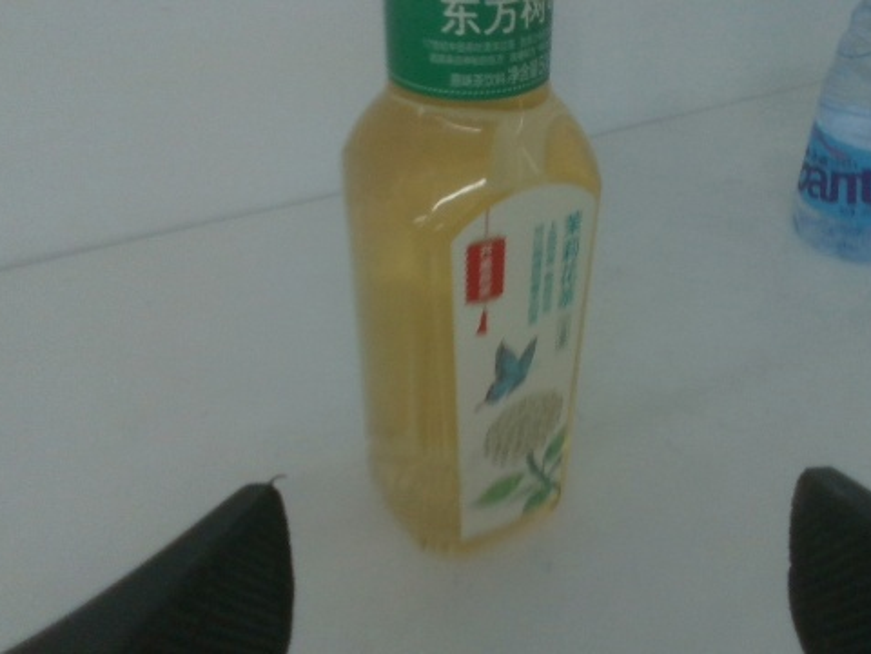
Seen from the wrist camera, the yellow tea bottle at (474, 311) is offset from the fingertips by 1.3 centimetres left.
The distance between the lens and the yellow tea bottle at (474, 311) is 20.7 centimetres.
